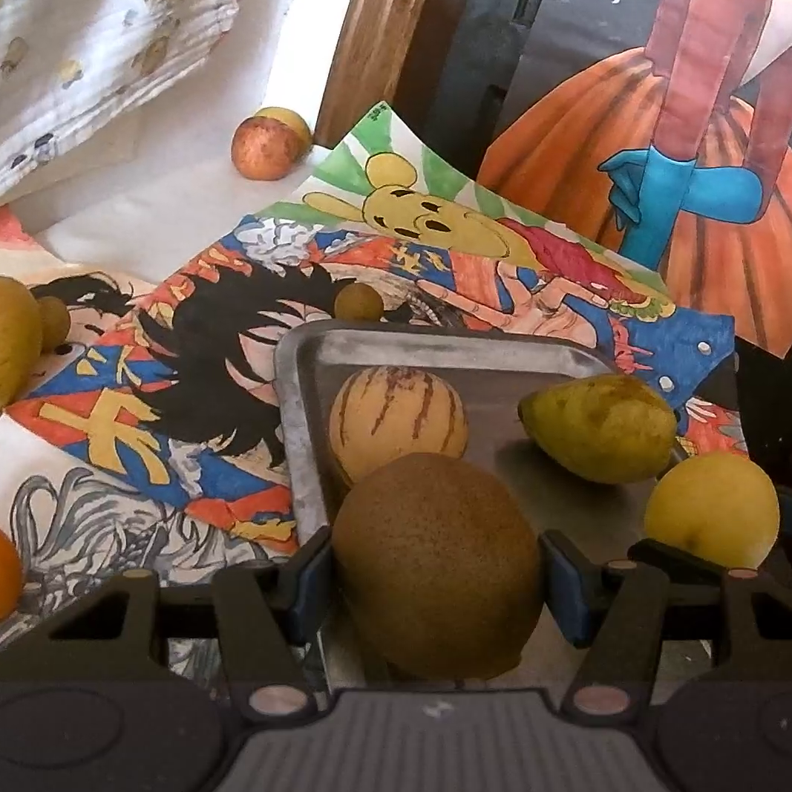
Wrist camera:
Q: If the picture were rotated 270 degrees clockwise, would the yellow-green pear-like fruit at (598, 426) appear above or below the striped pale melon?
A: above
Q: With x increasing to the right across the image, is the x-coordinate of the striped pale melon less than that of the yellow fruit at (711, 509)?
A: yes
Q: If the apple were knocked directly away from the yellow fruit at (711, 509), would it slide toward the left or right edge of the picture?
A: left
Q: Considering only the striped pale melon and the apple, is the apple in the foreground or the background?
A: the background
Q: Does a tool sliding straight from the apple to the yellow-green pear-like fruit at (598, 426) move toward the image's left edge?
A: no
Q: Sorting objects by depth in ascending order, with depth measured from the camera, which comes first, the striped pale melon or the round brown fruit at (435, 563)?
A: the round brown fruit
